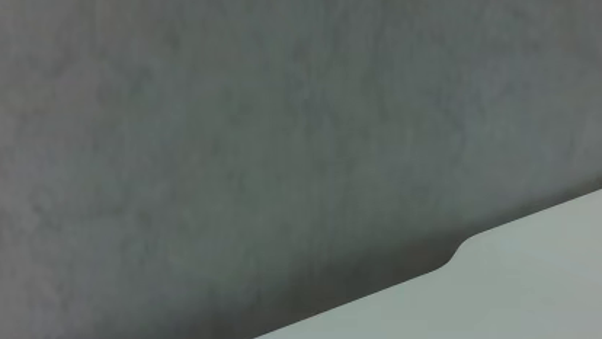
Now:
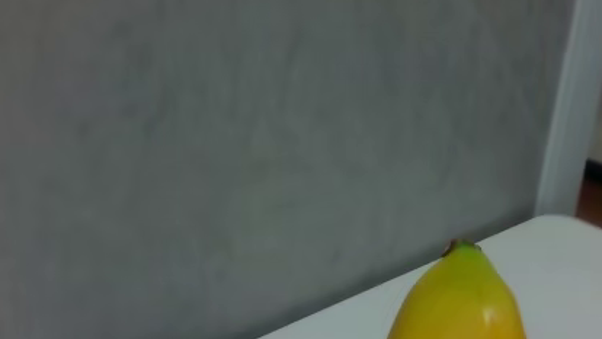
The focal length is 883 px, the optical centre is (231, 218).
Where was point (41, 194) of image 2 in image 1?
[292, 57]
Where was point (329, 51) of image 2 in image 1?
out of view
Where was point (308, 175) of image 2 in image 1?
[543, 56]
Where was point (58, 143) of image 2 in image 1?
[309, 6]
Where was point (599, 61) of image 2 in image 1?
out of view
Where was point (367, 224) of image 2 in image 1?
out of view
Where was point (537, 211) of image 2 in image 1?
out of view
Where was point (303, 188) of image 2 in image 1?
[538, 70]
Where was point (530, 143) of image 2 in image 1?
out of view
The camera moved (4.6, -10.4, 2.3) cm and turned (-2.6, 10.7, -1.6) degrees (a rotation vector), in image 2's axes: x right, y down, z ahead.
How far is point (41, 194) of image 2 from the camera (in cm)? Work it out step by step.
Match in image 1: (292, 57)
Lens distortion: small
With the camera's turn undone = (292, 57) rotated by (2.6, -10.7, 1.6) degrees = (131, 14)
Parallax in y = 14 − 194 = -180 px
Pixels from centre = 14 − 218 = -204 px
Depth = (focal length × move down − pixels from centre × move ahead) / parallax = (883 × (-10.4) − (-204) × 2.3) / (-180) = (-9183.2 − (-469.2)) / (-180) = -8714 / (-180) = 48.4 cm
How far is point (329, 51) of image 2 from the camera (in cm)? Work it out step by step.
Match in image 1: out of view, so can't triangulate
Depth by eye ≈ 57.3 cm
